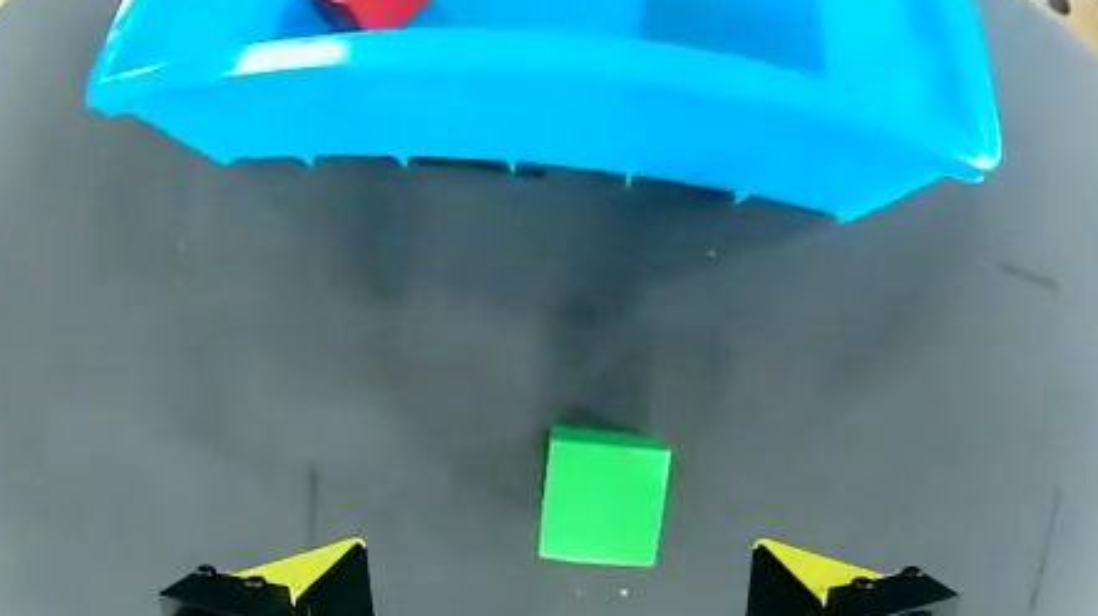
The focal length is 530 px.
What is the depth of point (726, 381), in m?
0.152
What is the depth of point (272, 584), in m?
0.066
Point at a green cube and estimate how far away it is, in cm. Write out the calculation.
Pixel: (602, 502)
Opposite edges: (597, 562), (612, 434)
Apparent size = √((612 − 597)² + (562 − 434)²) = 129 px
Real size ≈ 3.2 cm
Depth = focal length × real size / apparent size = 530 × 3.2 / 129 = 13.1 cm
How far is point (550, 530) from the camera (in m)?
0.122
